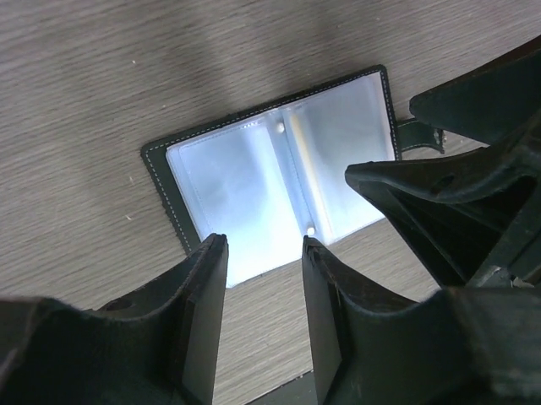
Which one's nearer, the spot at pixel (334, 283) or the spot at pixel (414, 71)? Answer in JSON. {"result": "spot at pixel (334, 283)"}
Tell me how far into the scene the spot at pixel (243, 158) sits, measured from the camera. [cm] Answer in JSON. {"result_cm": 19.0}
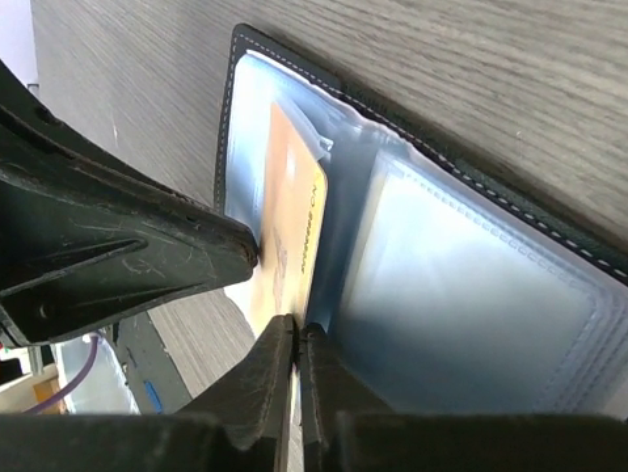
Which one's nearer, the spot at pixel (3, 268) or the spot at pixel (397, 324)? Answer in JSON. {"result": "spot at pixel (397, 324)"}
Tell me how far into the scene the spot at pixel (570, 64) sits, measured from the camera. [cm] Answer in JSON. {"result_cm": 8.9}
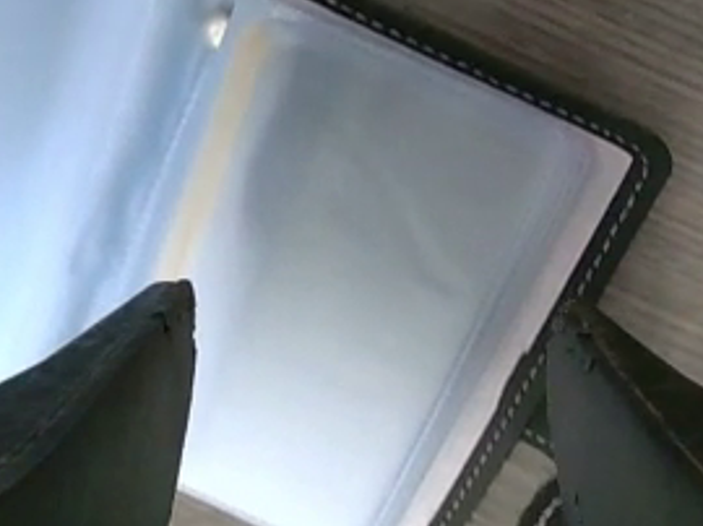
Which one's nearer, the spot at pixel (469, 516) or the spot at pixel (693, 272)? Answer in JSON. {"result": "spot at pixel (693, 272)"}
Tell me how far into the scene the spot at pixel (506, 503) sits, measured from the camera. [cm] Answer in JSON. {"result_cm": 19.7}
